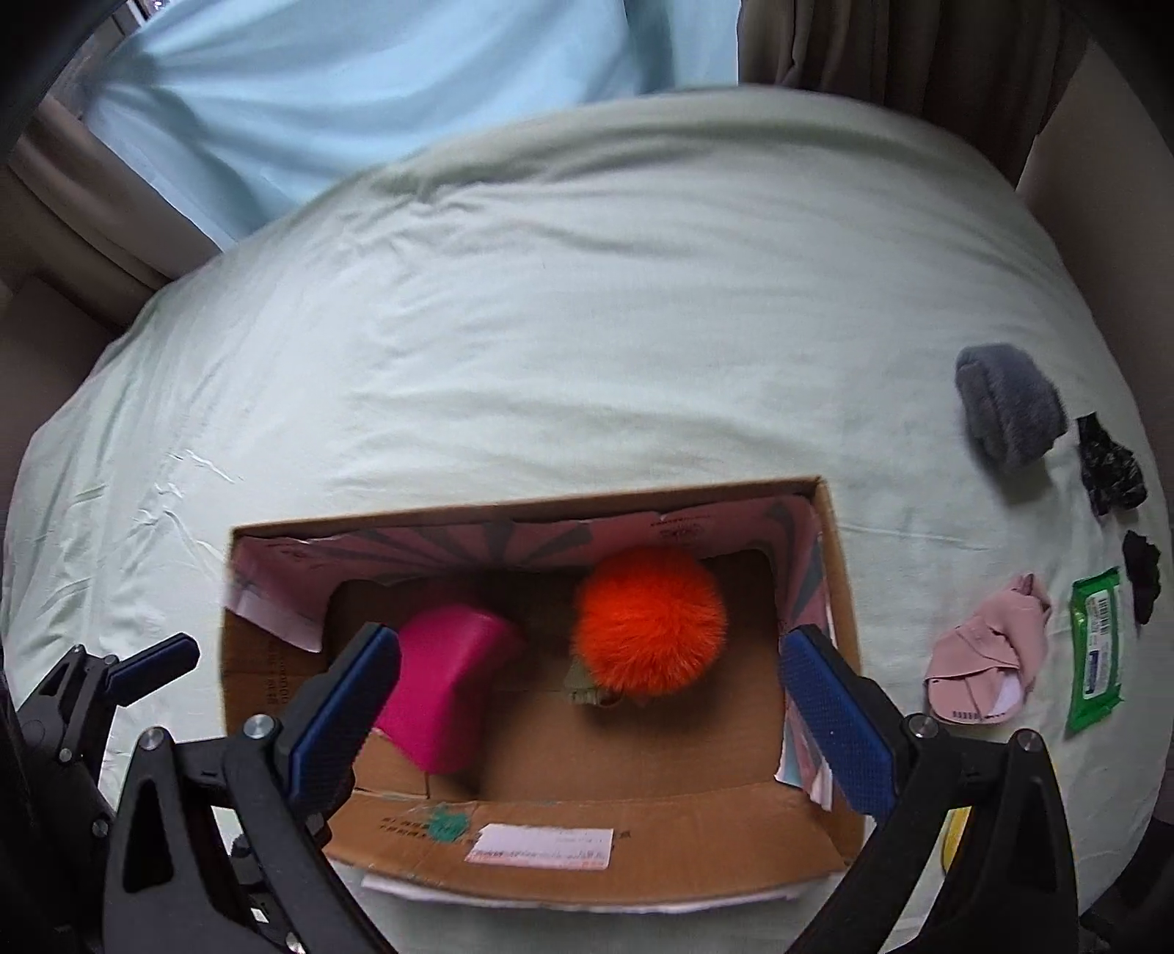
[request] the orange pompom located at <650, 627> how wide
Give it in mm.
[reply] roughly 67 millimetres
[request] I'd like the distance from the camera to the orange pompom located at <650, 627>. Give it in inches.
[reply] Its depth is about 7.4 inches.
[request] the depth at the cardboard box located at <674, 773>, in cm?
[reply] Depth: 21.7 centimetres.
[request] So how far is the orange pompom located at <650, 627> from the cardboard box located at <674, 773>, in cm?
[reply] roughly 10.3 centimetres
